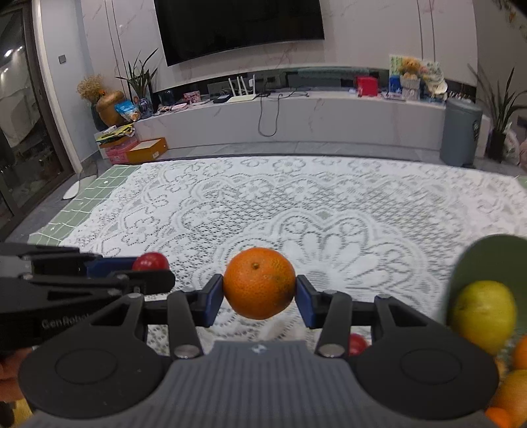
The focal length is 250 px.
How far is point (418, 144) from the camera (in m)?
1.344
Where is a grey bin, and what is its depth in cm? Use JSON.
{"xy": [458, 109], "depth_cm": 94.7}
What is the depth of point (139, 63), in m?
1.684
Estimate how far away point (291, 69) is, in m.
1.560
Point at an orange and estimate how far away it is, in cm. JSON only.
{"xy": [259, 278], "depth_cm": 12.6}
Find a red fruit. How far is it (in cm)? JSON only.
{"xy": [151, 260], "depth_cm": 17.0}
